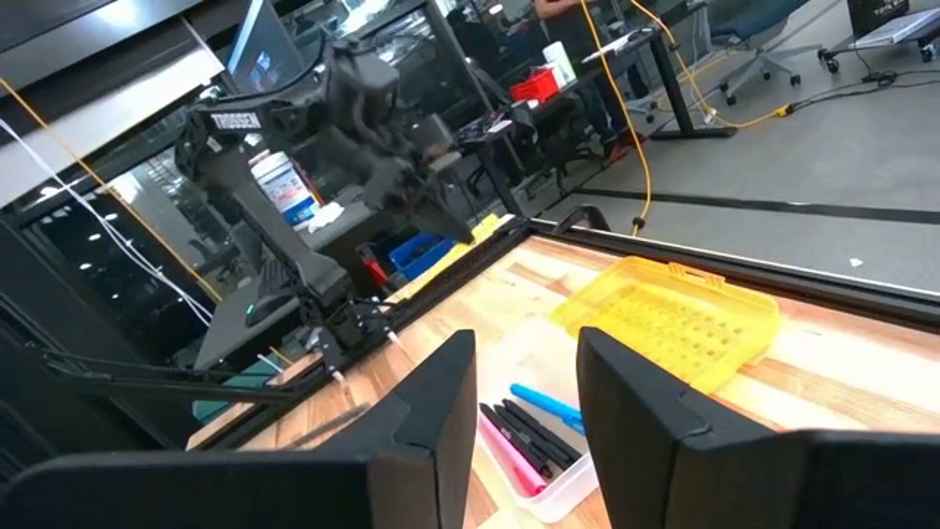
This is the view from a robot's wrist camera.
Operator: Shift needed to aim at the blue pen at (526,394), excluding any forward motion?
Robot: 3.6 cm to the right and 23.5 cm down to line up with the blue pen at (526,394).
Operator: Tell me the along-axis distance from the gripper's tips to the black pen at (510,434).
Robot: 26.8 cm ahead.
Operator: how far till the fingertips are even with the blue pen at (526,394)
Robot: 30.5 cm from the fingertips.
Operator: For pointing straight at the black pen at (510,434), is the needed shift up or down in the camera frame?
Robot: Shift down.
